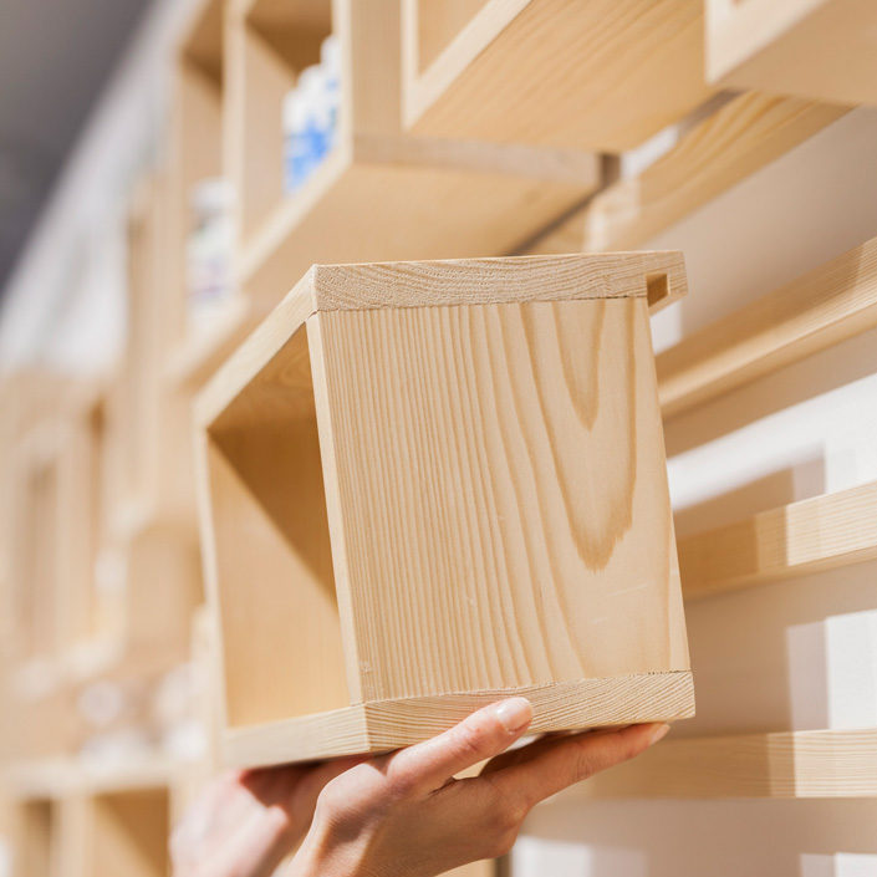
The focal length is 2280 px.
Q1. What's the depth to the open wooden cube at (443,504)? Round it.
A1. 46 inches

